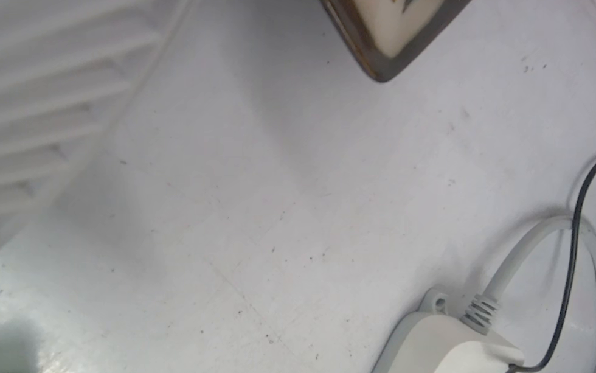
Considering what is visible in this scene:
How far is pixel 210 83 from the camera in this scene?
116 mm

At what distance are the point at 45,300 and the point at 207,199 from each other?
55 millimetres

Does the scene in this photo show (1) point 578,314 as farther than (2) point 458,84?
Yes

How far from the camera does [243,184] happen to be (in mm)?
132

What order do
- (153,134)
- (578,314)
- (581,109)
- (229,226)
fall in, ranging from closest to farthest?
(153,134), (229,226), (581,109), (578,314)

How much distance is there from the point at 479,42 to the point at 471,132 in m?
0.033

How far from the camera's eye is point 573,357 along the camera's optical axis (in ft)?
1.154

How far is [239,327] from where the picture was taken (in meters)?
0.149

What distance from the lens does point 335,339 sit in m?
0.183

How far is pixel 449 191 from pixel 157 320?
0.135m

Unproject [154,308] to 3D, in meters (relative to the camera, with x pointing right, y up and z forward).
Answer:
(-0.047, -0.038, 0.126)

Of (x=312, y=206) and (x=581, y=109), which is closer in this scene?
(x=312, y=206)

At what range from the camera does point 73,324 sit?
0.112 metres

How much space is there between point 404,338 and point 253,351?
0.266 ft

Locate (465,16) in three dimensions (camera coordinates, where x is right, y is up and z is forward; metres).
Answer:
(0.058, 0.056, 0.165)

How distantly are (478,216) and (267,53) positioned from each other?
0.139 m

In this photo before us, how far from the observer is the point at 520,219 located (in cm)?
23.6

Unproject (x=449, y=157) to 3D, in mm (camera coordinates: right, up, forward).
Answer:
(62, 10, 186)

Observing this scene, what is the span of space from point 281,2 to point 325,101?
0.033 meters

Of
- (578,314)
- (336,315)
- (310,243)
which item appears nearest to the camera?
(310,243)

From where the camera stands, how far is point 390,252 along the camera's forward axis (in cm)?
18.4

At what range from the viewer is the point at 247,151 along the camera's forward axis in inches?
5.07

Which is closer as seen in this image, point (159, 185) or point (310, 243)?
point (159, 185)
